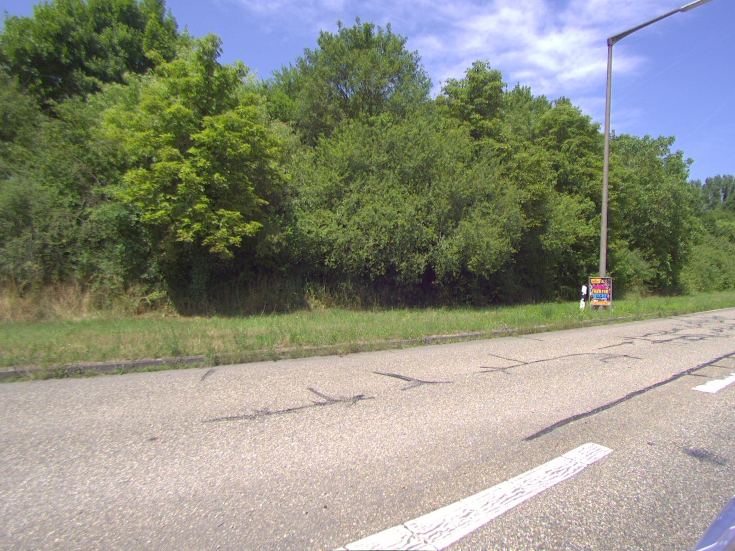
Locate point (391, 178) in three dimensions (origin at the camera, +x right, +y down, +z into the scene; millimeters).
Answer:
(803, -3078, 15024)

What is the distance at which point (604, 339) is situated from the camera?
32.6ft

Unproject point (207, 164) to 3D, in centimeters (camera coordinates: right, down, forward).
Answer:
(-394, -266, 1139)

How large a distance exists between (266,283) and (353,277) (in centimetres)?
303

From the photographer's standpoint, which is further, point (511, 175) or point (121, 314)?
point (511, 175)

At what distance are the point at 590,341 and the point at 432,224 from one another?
19.5 feet

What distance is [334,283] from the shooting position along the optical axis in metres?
15.7

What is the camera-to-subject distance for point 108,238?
12869mm

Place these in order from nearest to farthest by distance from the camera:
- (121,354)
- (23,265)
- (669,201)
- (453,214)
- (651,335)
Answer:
(121,354)
(651,335)
(23,265)
(453,214)
(669,201)

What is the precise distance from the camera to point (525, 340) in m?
9.47

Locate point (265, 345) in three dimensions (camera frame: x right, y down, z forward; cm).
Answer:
(-166, 111, 757)

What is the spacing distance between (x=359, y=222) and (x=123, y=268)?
6765 mm

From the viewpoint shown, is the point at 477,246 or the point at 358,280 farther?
the point at 358,280

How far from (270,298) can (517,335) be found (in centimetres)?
761

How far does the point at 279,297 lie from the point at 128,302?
4.10 m

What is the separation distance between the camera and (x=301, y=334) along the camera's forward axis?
798 cm

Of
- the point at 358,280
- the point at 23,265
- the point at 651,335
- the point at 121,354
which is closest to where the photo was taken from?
the point at 121,354

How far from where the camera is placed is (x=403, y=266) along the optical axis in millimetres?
13856

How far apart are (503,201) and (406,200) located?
3.82 meters

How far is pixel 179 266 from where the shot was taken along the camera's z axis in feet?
45.4

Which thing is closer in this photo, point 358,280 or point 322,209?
point 322,209

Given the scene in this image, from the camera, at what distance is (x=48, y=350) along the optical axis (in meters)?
6.78

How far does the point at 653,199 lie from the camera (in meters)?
27.9
